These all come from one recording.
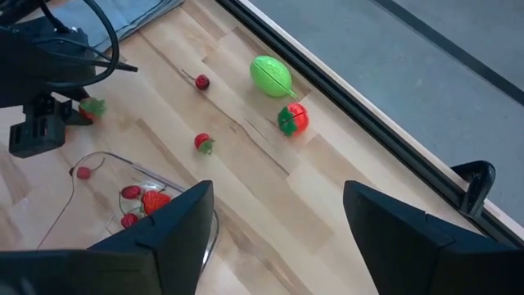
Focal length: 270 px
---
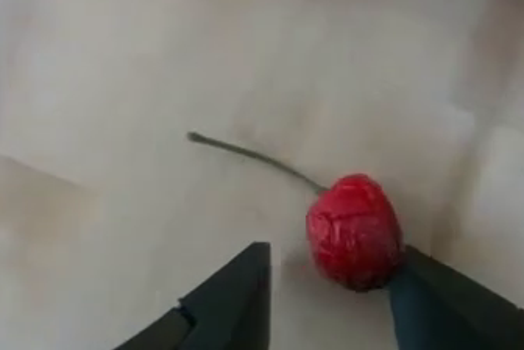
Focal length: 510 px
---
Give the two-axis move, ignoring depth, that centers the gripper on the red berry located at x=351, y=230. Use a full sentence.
The planar move that aligns the end effector with the red berry located at x=351, y=230 is 0.2 centimeters right and 1.4 centimeters up.
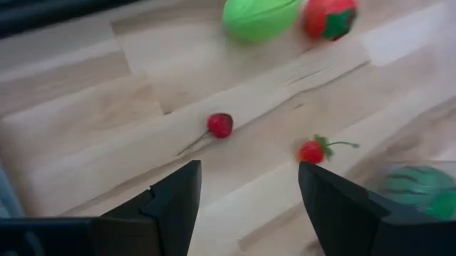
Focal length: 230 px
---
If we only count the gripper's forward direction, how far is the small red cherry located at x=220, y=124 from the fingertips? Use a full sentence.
Measured along the approach axis, the fingertips are short of the small red cherry located at x=220, y=124 by 8.8 centimeters.
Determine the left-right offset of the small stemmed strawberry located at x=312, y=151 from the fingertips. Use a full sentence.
Measured sideways from the fingers, the position of the small stemmed strawberry located at x=312, y=151 is 6.7 centimeters right.
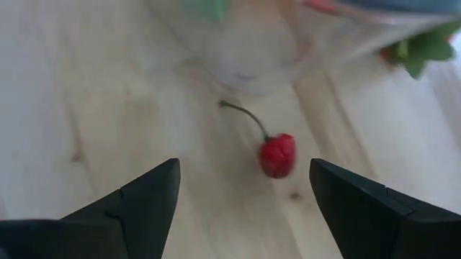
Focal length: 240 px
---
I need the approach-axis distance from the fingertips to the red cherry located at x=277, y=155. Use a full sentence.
Projected onto the approach axis, the distance from the fingertips to the red cherry located at x=277, y=155 comes to 0.9 centimeters.
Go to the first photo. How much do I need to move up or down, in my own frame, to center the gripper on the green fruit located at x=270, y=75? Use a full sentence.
In tool coordinates, the vertical delta from the gripper's pointing axis to the green fruit located at x=270, y=75 is 1.6 centimeters up.
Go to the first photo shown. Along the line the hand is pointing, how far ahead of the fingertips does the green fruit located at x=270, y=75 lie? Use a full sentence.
The forward offset of the green fruit located at x=270, y=75 from the gripper's fingertips along the gripper's pointing direction is 29.3 centimeters.
